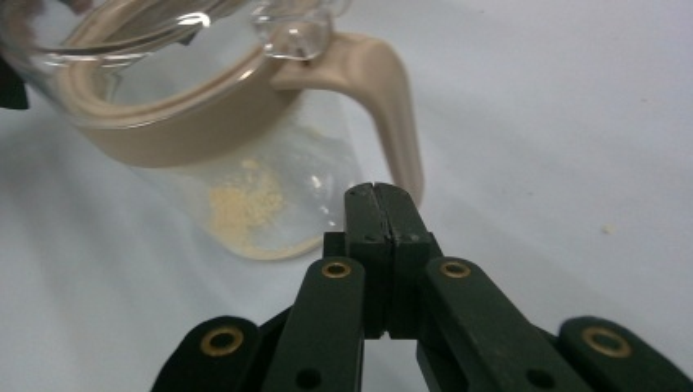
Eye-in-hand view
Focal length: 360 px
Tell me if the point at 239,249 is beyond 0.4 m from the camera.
no

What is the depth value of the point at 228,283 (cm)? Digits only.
16.2

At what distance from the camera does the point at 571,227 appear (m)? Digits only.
0.141

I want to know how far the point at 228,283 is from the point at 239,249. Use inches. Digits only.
0.6

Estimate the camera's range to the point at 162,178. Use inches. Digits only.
8.1

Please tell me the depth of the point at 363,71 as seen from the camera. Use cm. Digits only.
8.5

